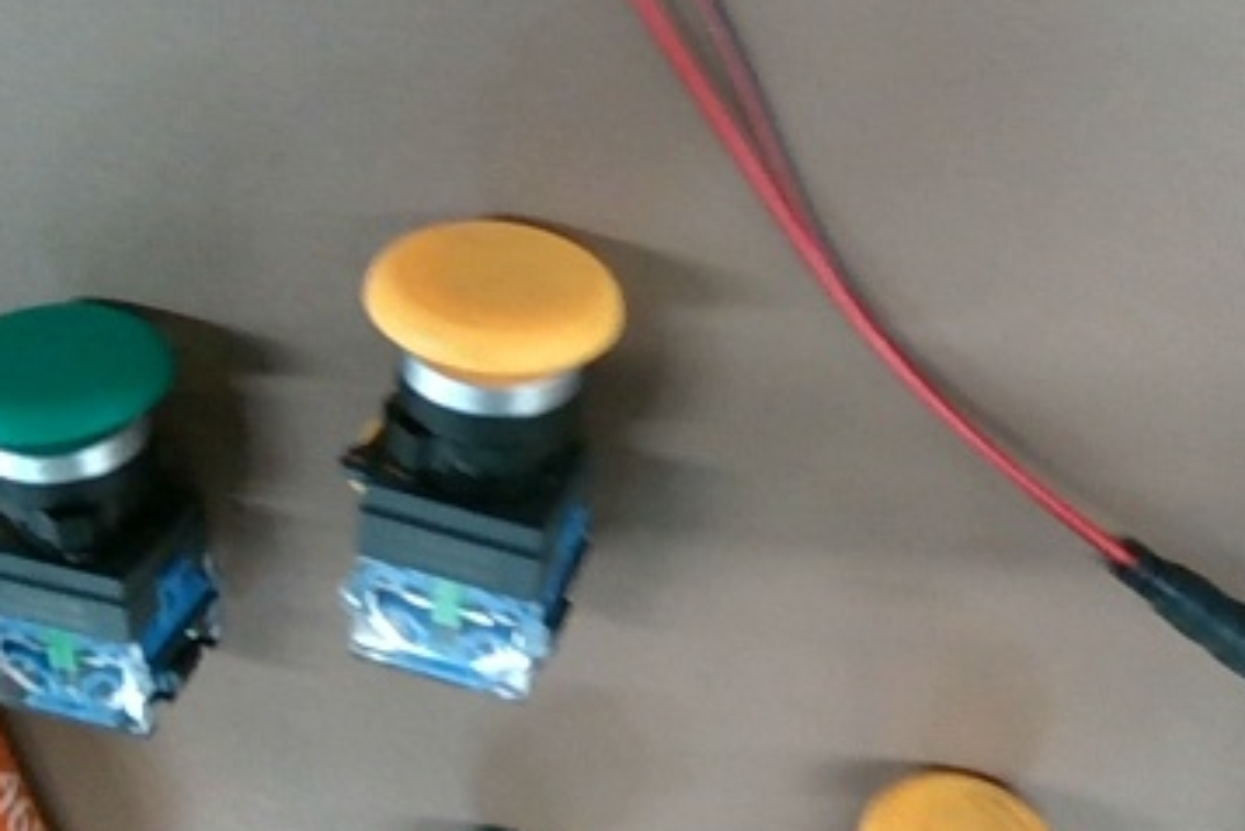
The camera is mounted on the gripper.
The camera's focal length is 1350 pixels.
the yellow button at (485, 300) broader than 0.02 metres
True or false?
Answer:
True
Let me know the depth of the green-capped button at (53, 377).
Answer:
0.229 metres
